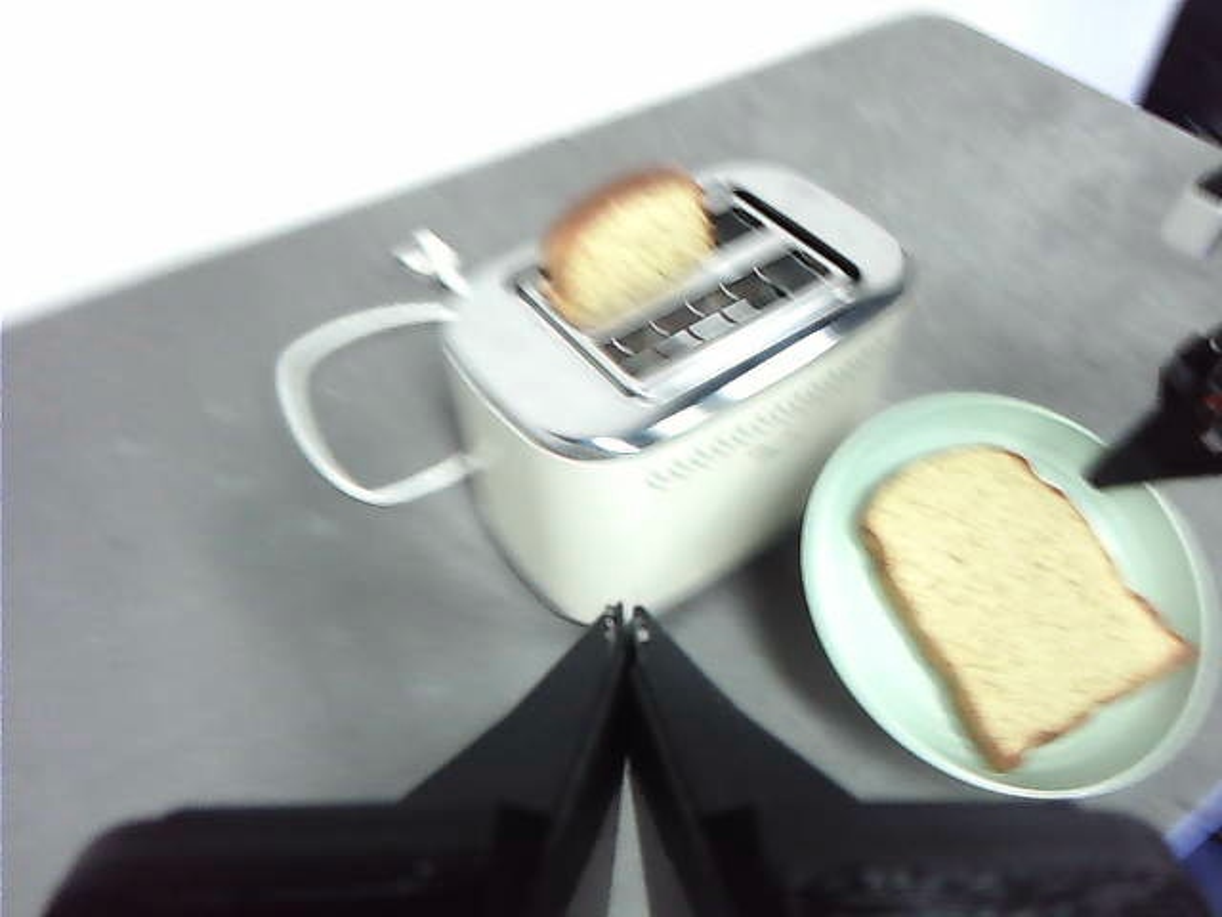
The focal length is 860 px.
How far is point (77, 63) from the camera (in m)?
0.630
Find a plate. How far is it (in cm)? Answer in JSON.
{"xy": [1131, 736], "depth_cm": 40.7}
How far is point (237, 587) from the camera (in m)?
0.556
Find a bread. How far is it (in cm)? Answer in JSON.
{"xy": [1016, 602], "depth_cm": 43.9}
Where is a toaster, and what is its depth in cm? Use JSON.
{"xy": [642, 449], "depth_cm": 40.3}
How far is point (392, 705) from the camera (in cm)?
50.4
